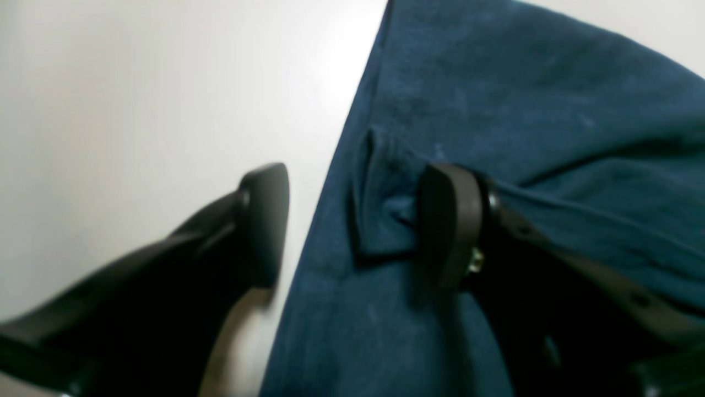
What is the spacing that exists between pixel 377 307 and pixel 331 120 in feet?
0.274

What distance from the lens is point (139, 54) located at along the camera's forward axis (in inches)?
5.29

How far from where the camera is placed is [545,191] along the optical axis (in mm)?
126

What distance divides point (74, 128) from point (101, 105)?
1.5 centimetres

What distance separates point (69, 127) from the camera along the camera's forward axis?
132 millimetres

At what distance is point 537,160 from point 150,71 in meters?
0.175

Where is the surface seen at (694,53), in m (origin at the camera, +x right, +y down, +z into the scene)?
(0.179, -0.079, 0.154)

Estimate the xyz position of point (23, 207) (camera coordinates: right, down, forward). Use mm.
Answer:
(-148, 2, 129)

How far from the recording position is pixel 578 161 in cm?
12.8

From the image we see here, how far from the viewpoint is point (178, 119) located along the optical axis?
0.134 meters

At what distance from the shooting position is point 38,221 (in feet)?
0.425

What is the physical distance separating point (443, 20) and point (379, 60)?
32 mm

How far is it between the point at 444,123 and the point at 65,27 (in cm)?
17.7

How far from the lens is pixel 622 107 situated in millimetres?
132

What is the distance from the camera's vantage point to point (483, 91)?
131mm

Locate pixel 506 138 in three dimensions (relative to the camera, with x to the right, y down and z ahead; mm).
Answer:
(64, -27, 128)

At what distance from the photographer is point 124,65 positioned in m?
0.134

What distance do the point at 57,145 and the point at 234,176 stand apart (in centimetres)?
8.0
